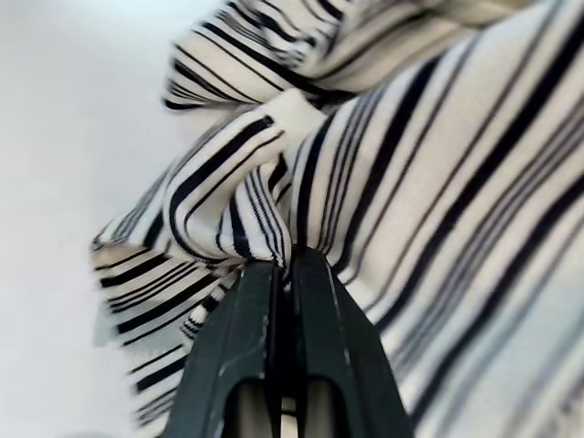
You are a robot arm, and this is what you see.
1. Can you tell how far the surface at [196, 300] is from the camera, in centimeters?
10.5 centimeters.
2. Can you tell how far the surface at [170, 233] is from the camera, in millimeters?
103 millimeters.
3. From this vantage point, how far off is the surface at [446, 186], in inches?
2.9 inches.
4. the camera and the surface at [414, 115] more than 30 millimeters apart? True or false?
True.
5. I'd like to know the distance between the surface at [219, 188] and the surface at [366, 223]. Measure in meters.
0.053 meters.
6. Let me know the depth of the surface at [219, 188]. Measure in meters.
0.100 meters.
